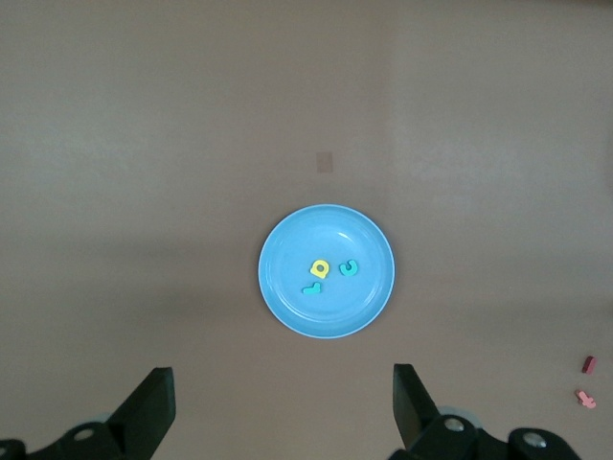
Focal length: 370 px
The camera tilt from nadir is 5°.
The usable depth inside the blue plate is 1.9 cm.
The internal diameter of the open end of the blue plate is 18.6 cm.
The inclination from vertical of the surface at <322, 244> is 90°.
